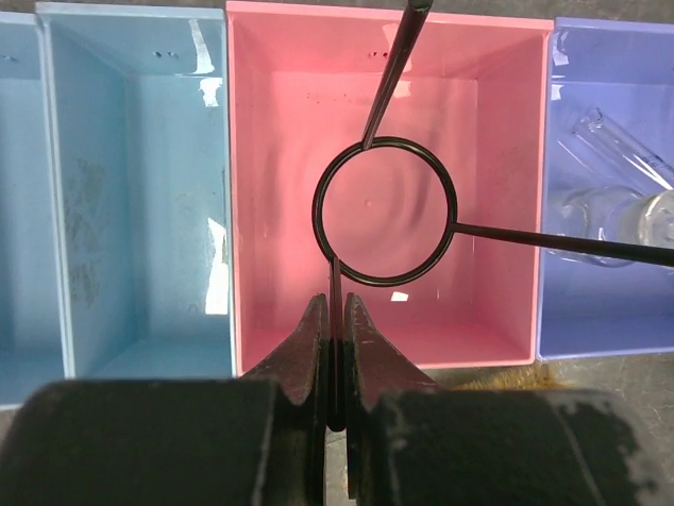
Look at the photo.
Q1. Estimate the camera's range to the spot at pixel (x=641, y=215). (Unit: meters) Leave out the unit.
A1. 0.192

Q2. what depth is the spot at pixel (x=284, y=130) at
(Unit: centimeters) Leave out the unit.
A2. 25.3

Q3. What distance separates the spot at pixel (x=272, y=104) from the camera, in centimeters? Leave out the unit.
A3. 25.0

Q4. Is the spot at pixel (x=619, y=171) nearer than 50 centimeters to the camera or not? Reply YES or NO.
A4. YES

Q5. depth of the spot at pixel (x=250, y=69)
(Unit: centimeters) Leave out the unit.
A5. 23.5

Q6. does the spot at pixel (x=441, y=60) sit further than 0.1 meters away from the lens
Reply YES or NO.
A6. YES

